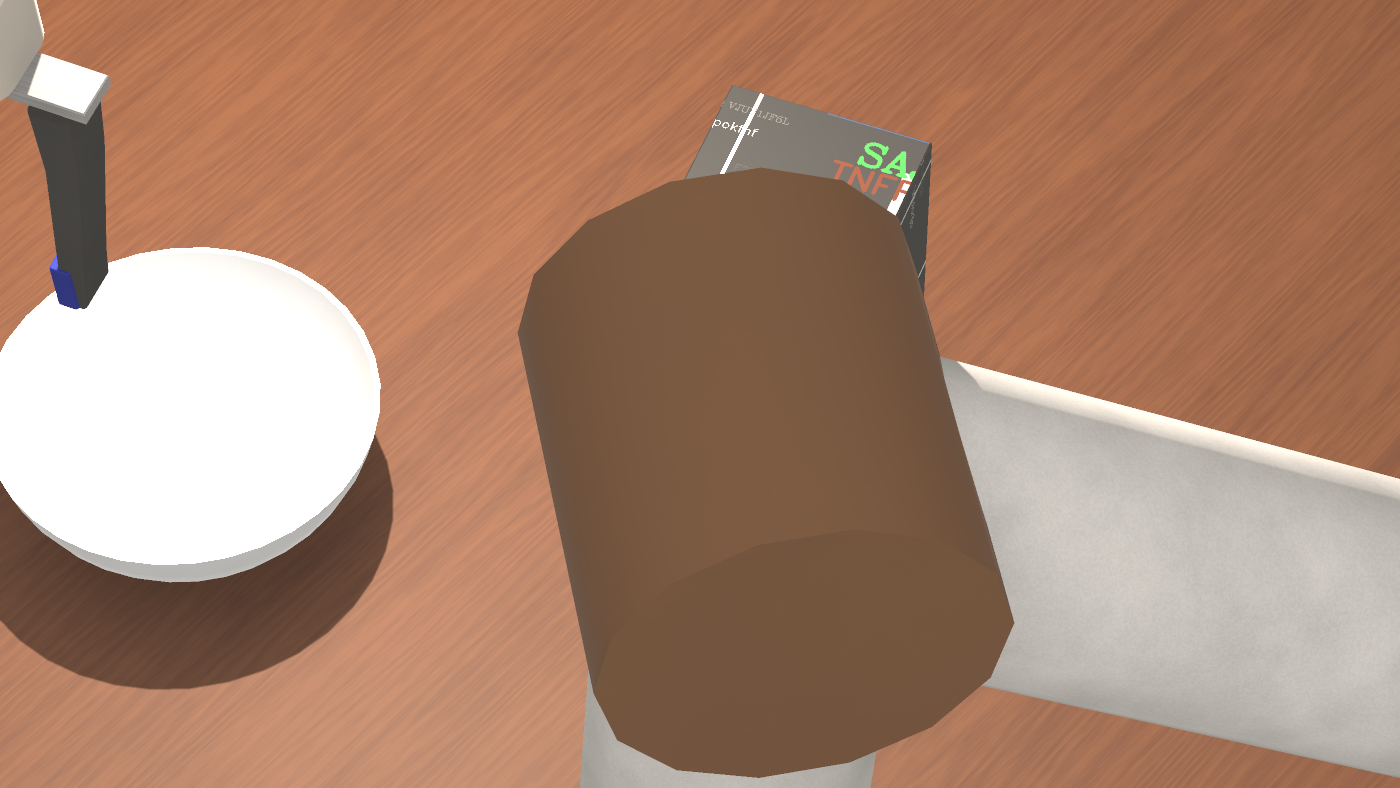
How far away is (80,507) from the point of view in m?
2.089

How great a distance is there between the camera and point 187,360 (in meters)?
2.132

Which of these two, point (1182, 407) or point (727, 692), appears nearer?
point (727, 692)

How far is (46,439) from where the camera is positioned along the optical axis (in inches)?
82.54

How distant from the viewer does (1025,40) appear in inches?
89.27

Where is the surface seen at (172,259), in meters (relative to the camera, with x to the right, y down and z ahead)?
(-0.239, -0.061, 2.112)

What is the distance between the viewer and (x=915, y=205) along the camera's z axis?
2016 mm

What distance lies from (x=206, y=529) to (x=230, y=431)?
0.055 m

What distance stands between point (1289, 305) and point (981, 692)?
0.262 meters

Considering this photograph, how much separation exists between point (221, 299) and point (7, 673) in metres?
0.201

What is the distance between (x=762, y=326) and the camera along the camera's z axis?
1126 millimetres

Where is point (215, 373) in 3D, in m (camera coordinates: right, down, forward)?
(-0.221, -0.009, 2.132)

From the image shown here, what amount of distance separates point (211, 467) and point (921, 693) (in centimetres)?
99.9

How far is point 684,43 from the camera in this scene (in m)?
2.268

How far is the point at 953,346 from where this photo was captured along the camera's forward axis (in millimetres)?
2155

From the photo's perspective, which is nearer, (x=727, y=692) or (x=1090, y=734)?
(x=727, y=692)
